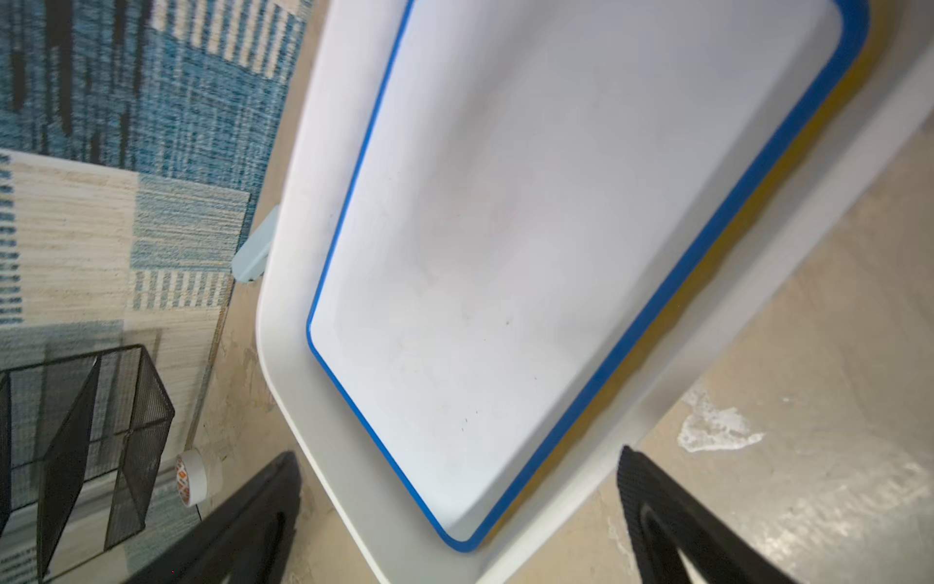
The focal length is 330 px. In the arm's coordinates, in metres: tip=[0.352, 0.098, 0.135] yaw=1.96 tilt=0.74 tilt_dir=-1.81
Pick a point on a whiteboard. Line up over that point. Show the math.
Whiteboard: at (531, 253)
Going straight down, the gripper lands at: (575, 384)
Error right in the picture ≈ -0.025 m
Error up in the picture ≈ 0.064 m
Picture right, in the arm's axes = (cos(yaw), sin(yaw)) = (cos(1.96), sin(1.96)) = (-0.379, 0.925)
Picture up, in the arm's axes = (-sin(yaw), cos(yaw)) = (-0.925, -0.379)
Move = error right × picture right + error up × picture up = -0.025 × (-0.379, 0.925) + 0.064 × (-0.925, -0.379) = (-0.050, -0.047) m
Target = tip + move = (0.352, 0.098) + (-0.050, -0.047) = (0.302, 0.051) m
Length of the move = √((-0.050)² + (-0.047)²) = 0.069 m
Lined up before the move (within 0.02 m)? 0.069 ≥ 0.02, so no
